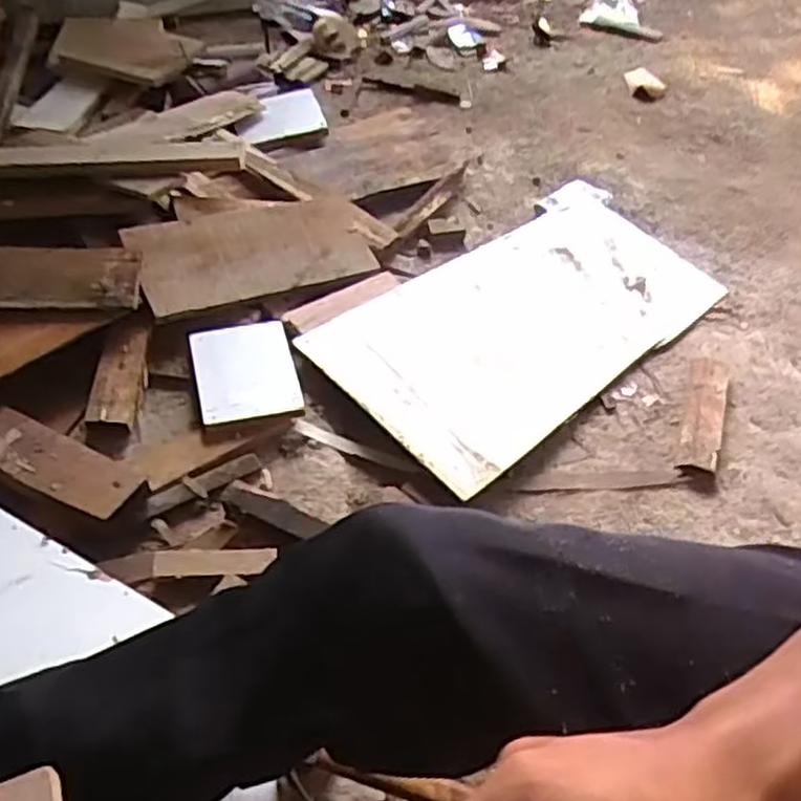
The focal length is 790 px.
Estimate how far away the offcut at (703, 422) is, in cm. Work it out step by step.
Endpoints: (711, 358), (696, 470)
Actual size ~ 13.1 cm
Size in the image = sqrt((711 - 696)**2 + (470 - 358)**2) = 113 px
Depth = focal length * actual size / size in the image = 790 * 13.1 / 113 = 91.6 cm
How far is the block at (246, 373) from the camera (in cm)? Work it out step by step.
Endpoints: (194, 381), (295, 365)
Actual size ~ 11.0 cm
Size in the image = sqrt((295 - 194)**2 + (381 - 365)**2) = 102 px
Depth = focal length * actual size / size in the image = 790 * 11.0 / 102 = 85.2 cm
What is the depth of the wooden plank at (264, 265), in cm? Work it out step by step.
Endpoints: (140, 286), (363, 236)
Actual size ~ 27.7 cm
Size in the image = sqrt((363 - 140)**2 + (286 - 236)**2) = 229 px
Depth = focal length * actual size / size in the image = 790 * 27.7 / 229 = 95.6 cm
